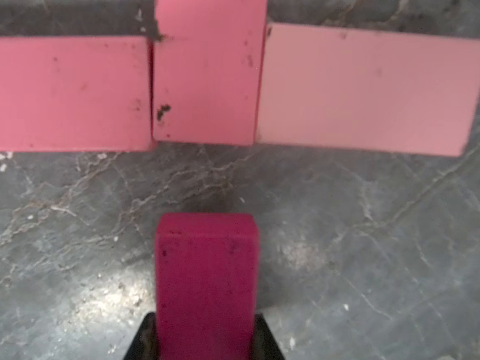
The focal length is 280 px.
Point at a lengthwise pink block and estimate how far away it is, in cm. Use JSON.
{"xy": [358, 89], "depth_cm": 7.5}
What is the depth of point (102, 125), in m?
0.08
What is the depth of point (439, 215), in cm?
9.8
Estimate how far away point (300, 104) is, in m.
0.08
